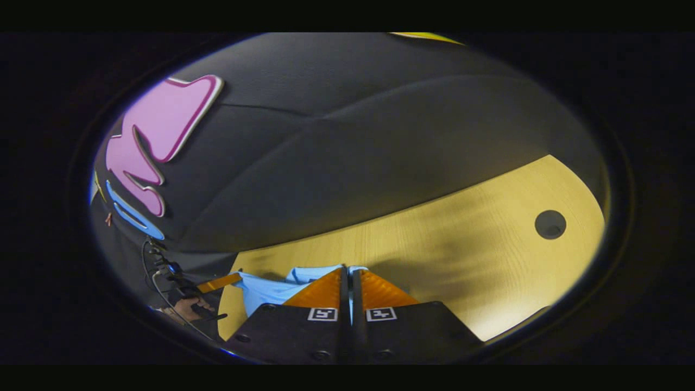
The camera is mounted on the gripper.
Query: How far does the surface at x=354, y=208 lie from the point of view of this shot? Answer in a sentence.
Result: From the lens, the surface at x=354, y=208 is about 26.4 centimeters away.
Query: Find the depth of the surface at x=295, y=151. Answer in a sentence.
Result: Seen from the camera, the surface at x=295, y=151 lies at a depth of 15.1 centimeters.
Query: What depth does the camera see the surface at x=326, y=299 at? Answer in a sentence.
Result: Looking through the camera, the surface at x=326, y=299 is about 8.7 centimeters away.
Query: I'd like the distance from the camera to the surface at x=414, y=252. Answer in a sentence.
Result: The surface at x=414, y=252 appears at a camera distance of 22.2 centimeters.
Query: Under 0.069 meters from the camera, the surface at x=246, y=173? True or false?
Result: False.
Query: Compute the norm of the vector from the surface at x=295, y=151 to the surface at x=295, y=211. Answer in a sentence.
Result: From the surface at x=295, y=151 to the surface at x=295, y=211 it is 12.3 centimeters.
